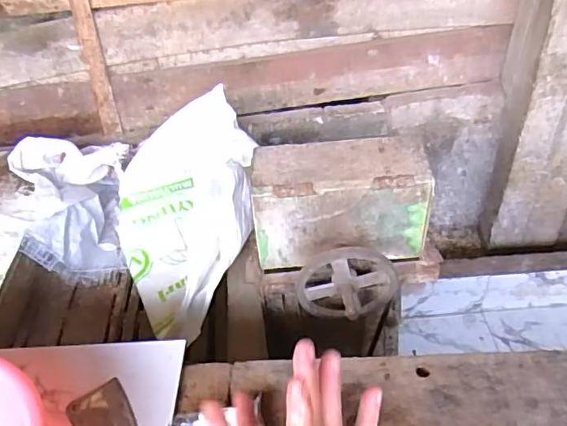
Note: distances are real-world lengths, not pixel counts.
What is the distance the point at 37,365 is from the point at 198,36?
1.162m

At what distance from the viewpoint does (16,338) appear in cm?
136.4

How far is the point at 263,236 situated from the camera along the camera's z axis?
111.4cm

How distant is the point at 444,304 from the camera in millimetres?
1812

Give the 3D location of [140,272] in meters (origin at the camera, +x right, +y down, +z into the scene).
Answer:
(-0.348, 0.145, 1.291)

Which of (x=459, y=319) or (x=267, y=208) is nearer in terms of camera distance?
(x=267, y=208)

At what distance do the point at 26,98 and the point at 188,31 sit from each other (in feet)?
1.942

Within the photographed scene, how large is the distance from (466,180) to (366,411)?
72.67 inches

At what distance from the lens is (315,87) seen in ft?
5.973

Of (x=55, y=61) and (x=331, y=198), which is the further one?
(x=55, y=61)

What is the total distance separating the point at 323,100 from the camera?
6.063 ft

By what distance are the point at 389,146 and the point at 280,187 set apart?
9.59 inches

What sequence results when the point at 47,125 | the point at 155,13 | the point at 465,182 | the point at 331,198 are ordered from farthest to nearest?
the point at 465,182 > the point at 47,125 > the point at 155,13 > the point at 331,198

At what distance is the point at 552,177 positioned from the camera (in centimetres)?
188.0

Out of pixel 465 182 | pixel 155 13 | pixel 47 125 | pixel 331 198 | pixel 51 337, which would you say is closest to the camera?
pixel 331 198

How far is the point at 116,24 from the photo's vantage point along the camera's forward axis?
63.43 inches

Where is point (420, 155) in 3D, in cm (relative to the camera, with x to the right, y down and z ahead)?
(26.6, -11.1, 105.5)

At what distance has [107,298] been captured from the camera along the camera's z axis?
57.48 inches

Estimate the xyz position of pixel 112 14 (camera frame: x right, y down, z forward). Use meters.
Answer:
(-0.513, -0.594, 1.592)

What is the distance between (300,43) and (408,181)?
85.3 centimetres

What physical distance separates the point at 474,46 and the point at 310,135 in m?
0.628

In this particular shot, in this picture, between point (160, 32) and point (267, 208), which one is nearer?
point (267, 208)

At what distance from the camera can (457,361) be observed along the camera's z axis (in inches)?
31.33
